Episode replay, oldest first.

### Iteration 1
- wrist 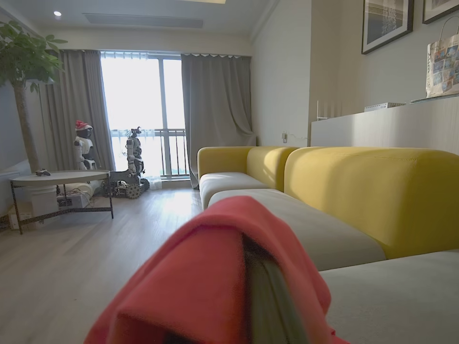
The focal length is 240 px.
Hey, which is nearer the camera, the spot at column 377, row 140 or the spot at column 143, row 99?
spot at column 377, row 140

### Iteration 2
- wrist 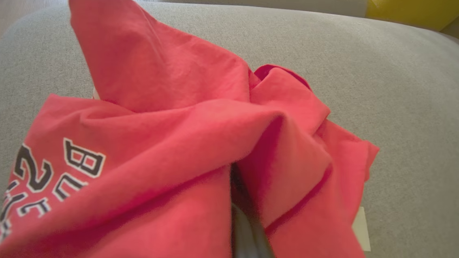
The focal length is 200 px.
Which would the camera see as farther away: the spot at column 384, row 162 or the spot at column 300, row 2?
spot at column 300, row 2
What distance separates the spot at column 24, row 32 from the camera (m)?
0.22
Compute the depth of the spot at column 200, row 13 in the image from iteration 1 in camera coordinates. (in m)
3.15
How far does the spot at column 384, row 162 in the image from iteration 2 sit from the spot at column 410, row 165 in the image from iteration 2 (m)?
0.04

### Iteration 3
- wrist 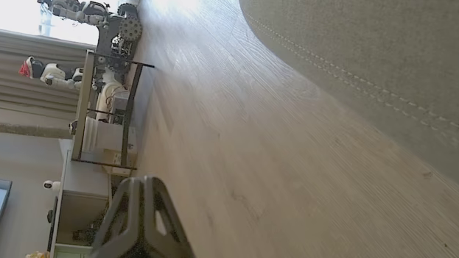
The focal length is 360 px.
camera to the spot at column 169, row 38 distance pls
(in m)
2.08
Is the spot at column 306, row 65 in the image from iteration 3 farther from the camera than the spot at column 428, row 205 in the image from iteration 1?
no
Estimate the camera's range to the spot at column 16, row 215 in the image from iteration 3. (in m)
2.29
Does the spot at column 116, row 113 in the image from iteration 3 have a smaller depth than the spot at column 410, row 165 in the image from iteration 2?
no
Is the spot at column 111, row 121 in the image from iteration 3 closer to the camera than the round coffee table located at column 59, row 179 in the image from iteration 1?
no
